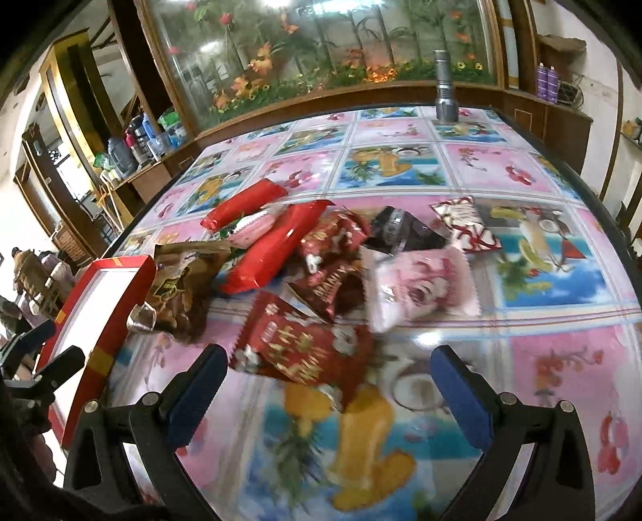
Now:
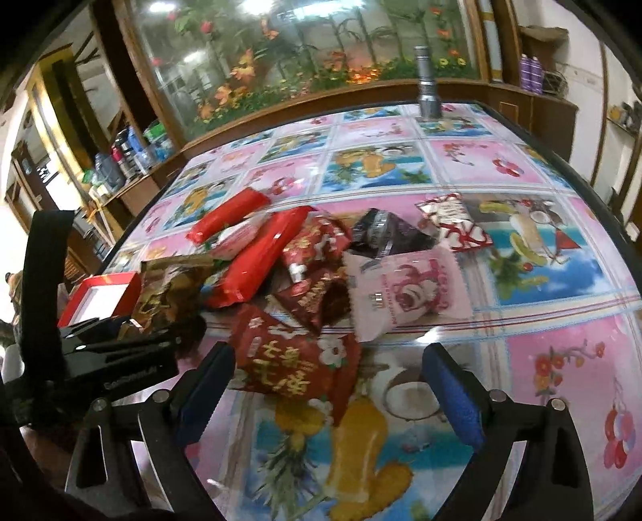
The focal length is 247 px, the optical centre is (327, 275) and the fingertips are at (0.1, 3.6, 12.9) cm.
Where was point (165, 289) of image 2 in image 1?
[182, 274]
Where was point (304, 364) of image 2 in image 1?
[317, 351]
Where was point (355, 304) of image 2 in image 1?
[369, 296]
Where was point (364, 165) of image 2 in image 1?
[380, 163]
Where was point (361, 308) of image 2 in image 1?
[375, 300]
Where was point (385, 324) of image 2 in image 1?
[397, 317]
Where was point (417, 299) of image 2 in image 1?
[429, 295]
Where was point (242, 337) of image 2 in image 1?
[257, 323]
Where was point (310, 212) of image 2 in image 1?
[328, 206]
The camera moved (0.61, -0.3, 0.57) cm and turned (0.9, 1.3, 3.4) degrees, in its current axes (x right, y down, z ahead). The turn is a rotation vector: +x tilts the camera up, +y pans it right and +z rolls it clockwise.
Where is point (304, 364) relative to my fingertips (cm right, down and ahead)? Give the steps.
In image 1: (317, 351)
Lens distortion: too large to triangulate
Depth by eye ≈ 12.0 cm
Right of the camera ≈ -1.2 cm
Down from the camera ≈ 4.5 cm
From the fingertips = (right, down, depth) − fingertips = (-1.2, 4.5, 12.0) − (0.1, 3.6, 12.9) = (-1.3, 0.9, -0.9) cm
Between the fingers? yes
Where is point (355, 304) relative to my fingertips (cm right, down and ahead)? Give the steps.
In image 1: (369, 296)
Lens distortion: small
Without the rotation = (369, 296) rotated by (-0.9, -1.3, -3.4) degrees = (365, 297)
Shift in x = 365 − 355 = 10 px
Pixels from centre = 365 − 327 = 38 px
Depth = (focal length × move right − pixels from centre × move ahead) ÷ shift = (247 × 0.61 − 38 × 0.57) ÷ 10 = (150.67 − 21.66) ÷ 10 = 129.01 ÷ 10 = 12.9 cm
Right of the camera = (x − centre x) × depth ÷ focal length = (355 − 327) × 12.9 ÷ 247 = 1.5 cm
Down from the camera = (y − centre y) × depth ÷ focal length = (304 − 275) × 12.9 ÷ 247 = 1.5 cm
From the fingertips = (right, down, depth) − fingertips = (1.5, 1.5, 12.9) − (0.1, 3.6, 12.9) = (1.4, -2.1, 0.0) cm
Between the fingers? no
